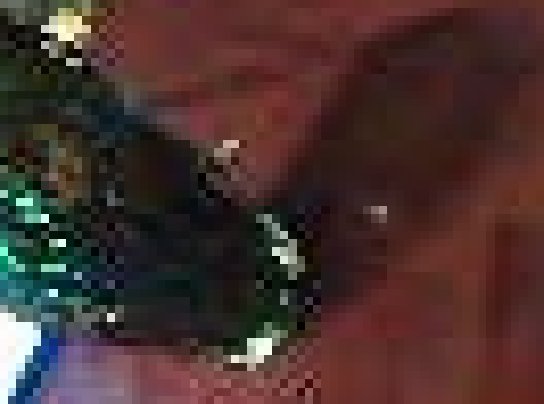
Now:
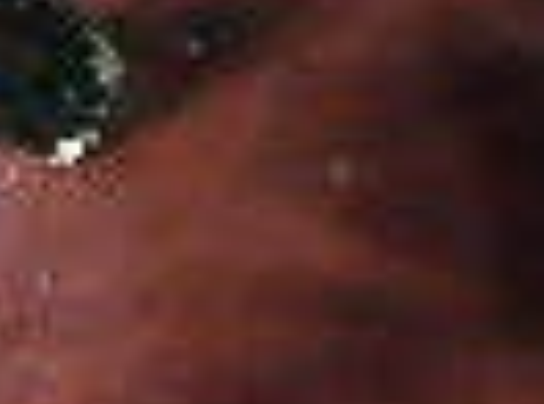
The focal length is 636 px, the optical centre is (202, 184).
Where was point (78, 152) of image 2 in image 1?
[268, 350]
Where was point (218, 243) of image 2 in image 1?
out of view
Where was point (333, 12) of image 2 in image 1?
[517, 139]
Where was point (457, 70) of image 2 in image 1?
out of view
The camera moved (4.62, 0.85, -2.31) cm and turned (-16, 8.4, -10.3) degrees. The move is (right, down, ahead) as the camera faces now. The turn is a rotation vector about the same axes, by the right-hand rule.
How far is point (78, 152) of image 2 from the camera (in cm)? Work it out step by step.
Match in image 1: (268, 350)
Lens distortion: small
Corrected for the turn = (268, 350) rotated by (16, -8.4, 10.3) degrees = (160, 170)
Shift in x = 160 - 78 = 82 px
Pixels from centre = 160 - 202 = -42 px
Depth = (focal length * move right - pixels from centre * move ahead) / shift = (636 * 4.62 - (-42) * (-2.31)) / 82 = (2938.32 - 97.02) / 82 = 2841.3 / 82 = 34.7 cm
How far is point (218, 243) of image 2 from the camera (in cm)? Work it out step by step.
Match in image 1: out of view, so can't triangulate
Depth by eye ~ 27.0 cm
